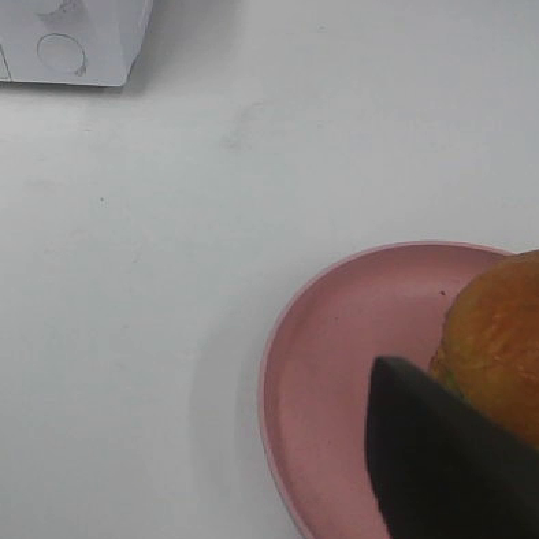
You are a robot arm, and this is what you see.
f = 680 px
Q1. Does the TCP fall short of the pink plate at (339, 360) after 39 cm along its heading? Yes or no?
A1. No.

Q2. Where is the pink plate at (339, 360) left-right relative to the gripper fingers, and how far, in centimeters? Answer in a sentence.
A2. The lateral offset of the pink plate at (339, 360) from the gripper fingertips is 9.3 cm to the right.

Q3. how far is the burger at (538, 355) away from the gripper tips
(Unit: centimeters) Answer in a sentence.
A3. The separation between the fingertips and the burger at (538, 355) measures 21.5 cm.

